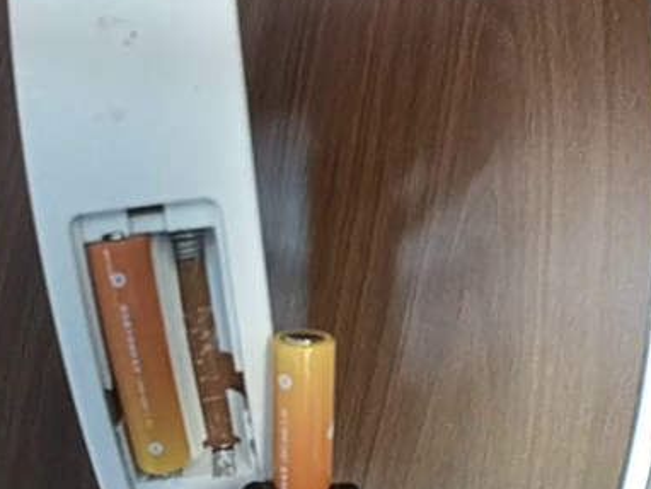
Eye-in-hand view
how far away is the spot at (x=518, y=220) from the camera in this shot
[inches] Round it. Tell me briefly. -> Relative to the camera, the spot at (x=518, y=220) sits at a depth of 10 in.
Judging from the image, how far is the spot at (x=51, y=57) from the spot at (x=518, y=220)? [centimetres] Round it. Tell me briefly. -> The spot at (x=51, y=57) and the spot at (x=518, y=220) are 22 cm apart.
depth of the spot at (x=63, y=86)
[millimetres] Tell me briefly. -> The camera is separated from the spot at (x=63, y=86) by 76 mm.
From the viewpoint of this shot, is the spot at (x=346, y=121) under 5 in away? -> no
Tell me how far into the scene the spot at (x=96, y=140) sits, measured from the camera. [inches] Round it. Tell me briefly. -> The spot at (x=96, y=140) appears at a camera distance of 3 in.
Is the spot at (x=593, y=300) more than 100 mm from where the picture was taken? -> yes
